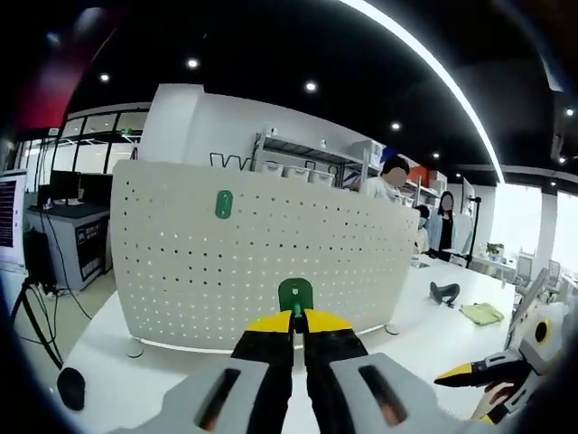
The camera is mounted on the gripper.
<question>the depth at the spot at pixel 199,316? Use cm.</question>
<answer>29.5</answer>
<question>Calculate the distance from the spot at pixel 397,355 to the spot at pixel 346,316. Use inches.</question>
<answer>7.4</answer>
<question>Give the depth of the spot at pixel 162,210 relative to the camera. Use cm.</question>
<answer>25.2</answer>
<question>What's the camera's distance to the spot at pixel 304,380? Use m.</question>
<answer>0.283</answer>
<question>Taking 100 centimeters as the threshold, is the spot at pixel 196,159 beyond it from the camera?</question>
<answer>Yes</answer>
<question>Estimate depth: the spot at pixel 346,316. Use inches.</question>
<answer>16.5</answer>
